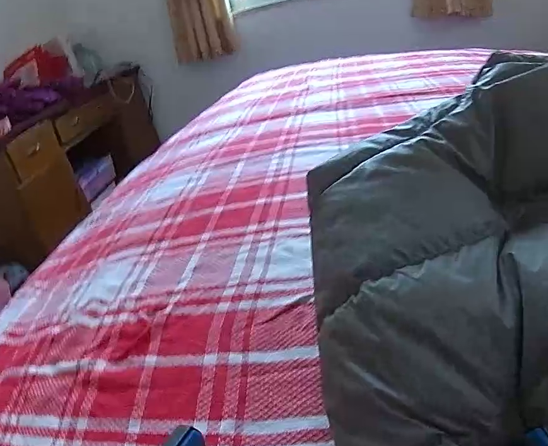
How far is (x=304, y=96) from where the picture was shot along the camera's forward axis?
70.5 centimetres

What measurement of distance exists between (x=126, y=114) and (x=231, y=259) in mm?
2025

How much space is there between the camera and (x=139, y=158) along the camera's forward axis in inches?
83.90

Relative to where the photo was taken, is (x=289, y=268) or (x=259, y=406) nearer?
(x=259, y=406)

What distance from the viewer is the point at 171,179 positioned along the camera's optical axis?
0.467 meters

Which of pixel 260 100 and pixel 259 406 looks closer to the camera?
pixel 259 406

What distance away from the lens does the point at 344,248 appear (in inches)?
5.11

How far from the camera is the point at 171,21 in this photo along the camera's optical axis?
6.326ft

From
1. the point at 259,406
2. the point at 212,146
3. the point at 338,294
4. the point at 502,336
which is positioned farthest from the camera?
the point at 212,146

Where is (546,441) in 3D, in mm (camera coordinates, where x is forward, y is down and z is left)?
(68, 52, -67)

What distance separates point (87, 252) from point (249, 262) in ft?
0.713

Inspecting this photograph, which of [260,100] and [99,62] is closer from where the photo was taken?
[260,100]

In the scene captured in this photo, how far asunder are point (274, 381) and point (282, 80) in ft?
3.054

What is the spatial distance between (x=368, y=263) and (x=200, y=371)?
11.5cm

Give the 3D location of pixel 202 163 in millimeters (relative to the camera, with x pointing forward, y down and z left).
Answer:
(480, -75, 90)

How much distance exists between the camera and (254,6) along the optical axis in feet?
6.332

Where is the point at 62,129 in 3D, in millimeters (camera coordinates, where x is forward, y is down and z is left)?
(1527, -463, 952)

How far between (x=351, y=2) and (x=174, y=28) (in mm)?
932

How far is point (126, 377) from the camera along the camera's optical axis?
0.656 ft

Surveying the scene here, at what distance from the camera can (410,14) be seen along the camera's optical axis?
177.5 centimetres

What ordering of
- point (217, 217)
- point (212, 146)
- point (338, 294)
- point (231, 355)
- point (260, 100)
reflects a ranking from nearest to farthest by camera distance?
point (338, 294) → point (231, 355) → point (217, 217) → point (212, 146) → point (260, 100)

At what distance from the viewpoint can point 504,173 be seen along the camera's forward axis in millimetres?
133

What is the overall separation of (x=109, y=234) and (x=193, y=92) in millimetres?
1992
